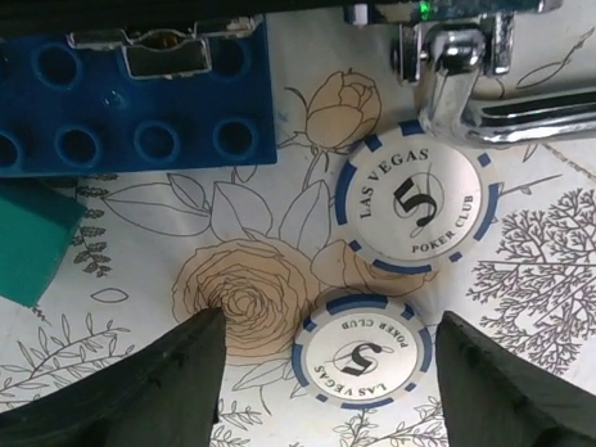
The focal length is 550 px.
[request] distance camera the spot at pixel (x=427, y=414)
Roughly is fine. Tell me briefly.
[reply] It's about 17 cm away.
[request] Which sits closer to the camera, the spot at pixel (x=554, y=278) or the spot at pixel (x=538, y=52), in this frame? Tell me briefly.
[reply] The spot at pixel (x=538, y=52) is nearer the lens.
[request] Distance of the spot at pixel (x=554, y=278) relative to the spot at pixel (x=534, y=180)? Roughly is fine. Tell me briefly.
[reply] Roughly 3 cm in a straight line.
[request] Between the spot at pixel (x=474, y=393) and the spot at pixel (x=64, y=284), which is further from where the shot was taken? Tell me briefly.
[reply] Looks like the spot at pixel (x=64, y=284).
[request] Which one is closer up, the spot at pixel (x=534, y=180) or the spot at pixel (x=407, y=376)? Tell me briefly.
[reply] It looks like the spot at pixel (x=534, y=180) is nearer.
